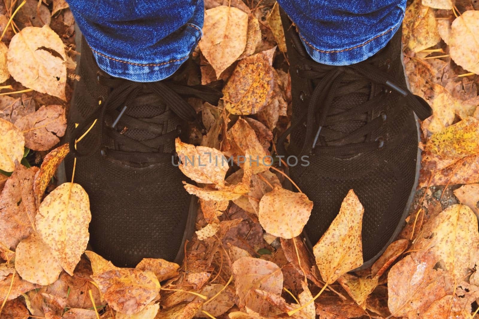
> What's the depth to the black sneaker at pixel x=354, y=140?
It's 514 mm away.
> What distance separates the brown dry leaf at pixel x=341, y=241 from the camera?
Somewhere near 518 mm.
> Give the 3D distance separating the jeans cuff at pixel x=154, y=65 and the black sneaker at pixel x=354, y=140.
Close to 176 mm.
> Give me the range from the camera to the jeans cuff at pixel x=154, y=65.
465 mm or so.
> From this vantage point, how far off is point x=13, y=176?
Approximately 533 mm.
